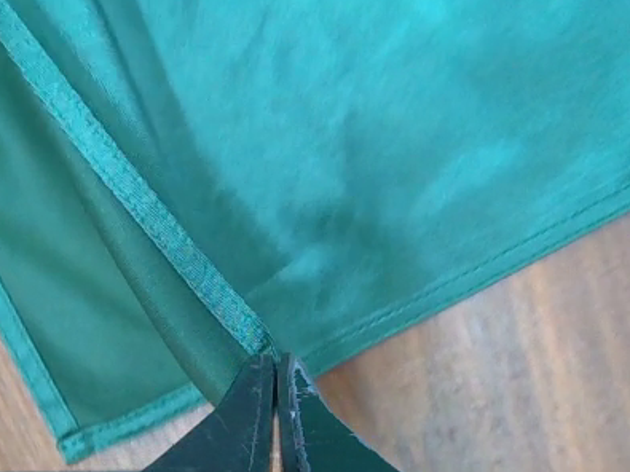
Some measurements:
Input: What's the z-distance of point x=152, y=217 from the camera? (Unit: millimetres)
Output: roughly 188 millimetres
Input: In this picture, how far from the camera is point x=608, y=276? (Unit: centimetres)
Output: roughly 18.9 centimetres
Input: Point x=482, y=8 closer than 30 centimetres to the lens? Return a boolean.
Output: true
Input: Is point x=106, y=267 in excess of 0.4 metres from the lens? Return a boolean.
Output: false
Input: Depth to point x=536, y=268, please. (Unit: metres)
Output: roughly 0.190 metres
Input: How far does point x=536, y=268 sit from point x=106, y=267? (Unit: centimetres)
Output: roughly 13.0 centimetres
